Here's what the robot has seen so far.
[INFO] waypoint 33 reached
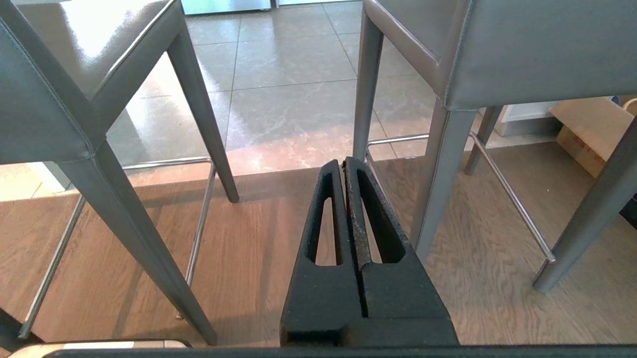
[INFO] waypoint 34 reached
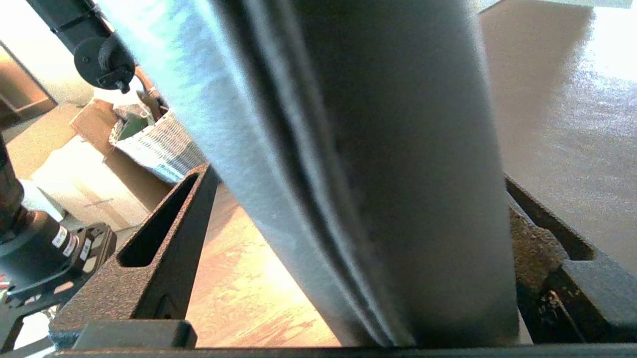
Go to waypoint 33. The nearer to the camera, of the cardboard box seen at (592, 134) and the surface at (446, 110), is the surface at (446, 110).
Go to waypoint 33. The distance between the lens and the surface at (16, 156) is 31.8 centimeters.
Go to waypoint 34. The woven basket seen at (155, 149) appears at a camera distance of 101.9 centimeters.
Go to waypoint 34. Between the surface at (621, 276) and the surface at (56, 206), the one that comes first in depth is the surface at (621, 276).
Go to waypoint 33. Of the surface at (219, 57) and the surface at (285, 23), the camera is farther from the surface at (285, 23).
